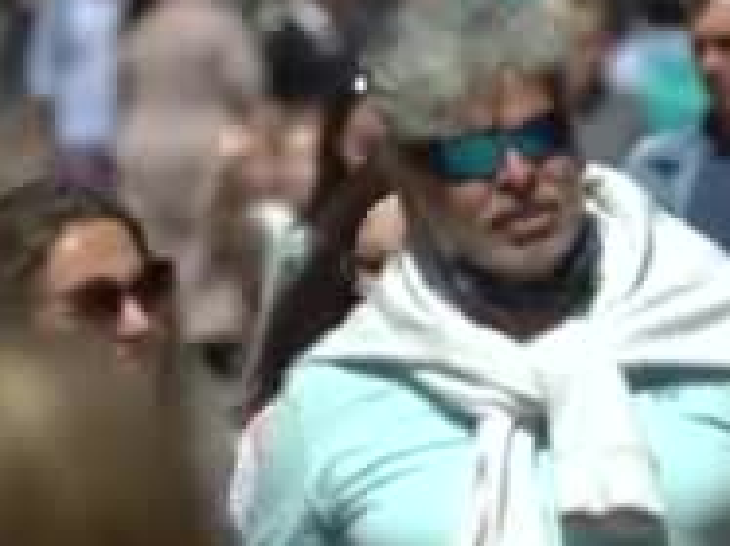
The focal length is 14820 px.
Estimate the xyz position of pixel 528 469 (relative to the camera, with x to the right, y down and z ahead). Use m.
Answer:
(0.18, 0.21, 15.99)

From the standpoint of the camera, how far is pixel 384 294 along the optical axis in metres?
16.6

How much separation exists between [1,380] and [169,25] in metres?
37.6

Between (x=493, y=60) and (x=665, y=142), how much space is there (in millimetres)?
10815

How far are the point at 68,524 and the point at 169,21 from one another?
3778 cm

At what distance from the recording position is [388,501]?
53.1ft

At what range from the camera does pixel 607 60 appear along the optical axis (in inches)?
1884

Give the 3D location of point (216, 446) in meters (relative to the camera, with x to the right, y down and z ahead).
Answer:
(-0.19, 0.23, 19.35)

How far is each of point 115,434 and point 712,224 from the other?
18.3 m

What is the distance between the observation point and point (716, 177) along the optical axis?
1058 inches

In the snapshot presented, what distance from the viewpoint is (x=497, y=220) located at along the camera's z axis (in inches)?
651

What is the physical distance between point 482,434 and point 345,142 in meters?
6.51

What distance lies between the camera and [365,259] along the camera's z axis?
19.5m

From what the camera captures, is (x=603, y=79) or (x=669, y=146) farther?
(x=603, y=79)

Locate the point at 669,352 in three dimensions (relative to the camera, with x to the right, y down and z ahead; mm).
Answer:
(332, 87, 16147)

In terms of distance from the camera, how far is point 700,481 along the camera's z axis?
52.7 feet

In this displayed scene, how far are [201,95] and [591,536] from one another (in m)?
29.7

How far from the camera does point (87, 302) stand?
16.4 meters

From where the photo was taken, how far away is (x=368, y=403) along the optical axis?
642 inches
